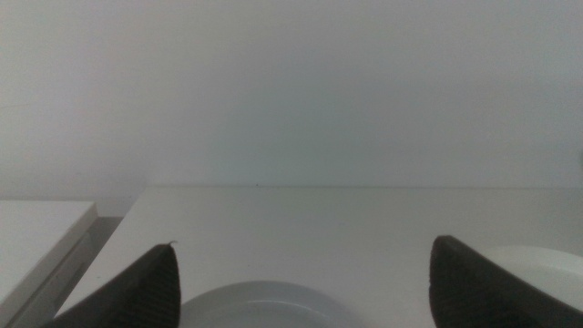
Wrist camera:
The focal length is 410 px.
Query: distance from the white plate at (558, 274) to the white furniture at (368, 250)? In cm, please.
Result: 20.5 centimeters
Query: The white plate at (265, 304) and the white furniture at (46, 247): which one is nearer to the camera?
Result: the white plate
